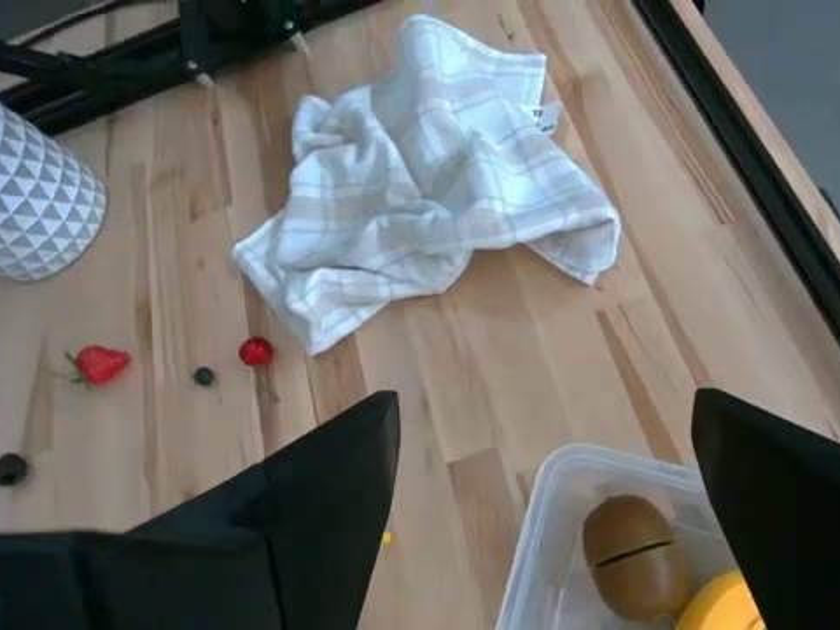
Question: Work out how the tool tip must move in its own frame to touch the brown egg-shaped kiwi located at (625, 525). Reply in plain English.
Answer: To get to the brown egg-shaped kiwi located at (625, 525): 0.059 m to the right, 0.162 m down and 0.156 m forward.

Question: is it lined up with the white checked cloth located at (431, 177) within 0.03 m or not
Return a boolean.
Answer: False

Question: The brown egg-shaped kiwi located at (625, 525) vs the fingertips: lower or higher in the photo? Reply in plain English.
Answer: The brown egg-shaped kiwi located at (625, 525) is lower in the photo.

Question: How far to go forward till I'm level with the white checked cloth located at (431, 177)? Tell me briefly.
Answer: About 0.345 m, forward only.

